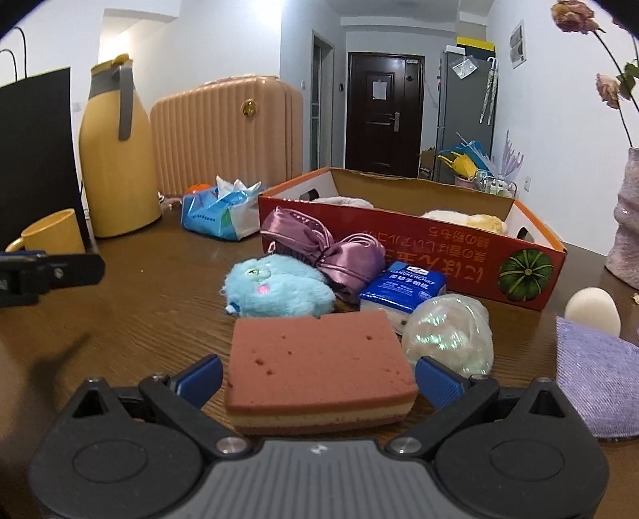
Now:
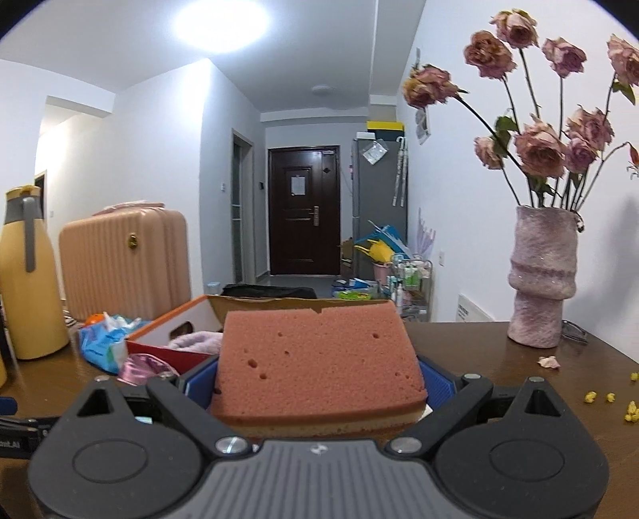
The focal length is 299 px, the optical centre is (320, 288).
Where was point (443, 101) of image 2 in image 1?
[585, 33]
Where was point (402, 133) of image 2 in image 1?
[493, 53]
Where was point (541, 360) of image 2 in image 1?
[635, 296]
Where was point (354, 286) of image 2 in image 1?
hidden
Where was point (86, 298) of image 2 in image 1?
[183, 171]
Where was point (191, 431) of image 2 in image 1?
on the gripper
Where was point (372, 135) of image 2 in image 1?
[462, 50]
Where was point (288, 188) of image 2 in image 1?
[369, 92]
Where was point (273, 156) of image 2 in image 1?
[354, 60]
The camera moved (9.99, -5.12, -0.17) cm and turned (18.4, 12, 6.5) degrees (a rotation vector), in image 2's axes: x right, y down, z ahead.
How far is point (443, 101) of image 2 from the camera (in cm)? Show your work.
In image 1: (585, 33)
Lens distortion: too large to triangulate
Depth ≈ 30.6 cm
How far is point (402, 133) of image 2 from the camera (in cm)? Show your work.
In image 1: (493, 53)
Lens distortion: too large to triangulate
Depth ≈ 270.1 cm
